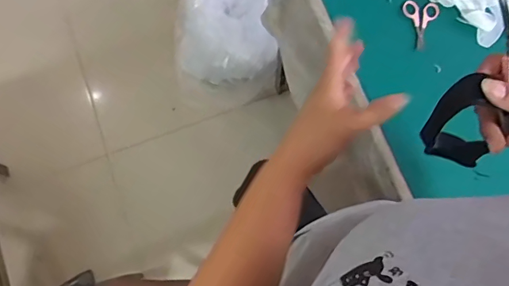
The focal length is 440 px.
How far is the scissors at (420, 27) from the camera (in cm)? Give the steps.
Opposite edges: (415, 1), (415, 49)
Actual size across the view ~ 9.5 cm
Size in the image = 49 - 1 = 48 px
Depth = focal length * actual size / size in the image = 440 * 9.5 / 48 = 87.1 cm
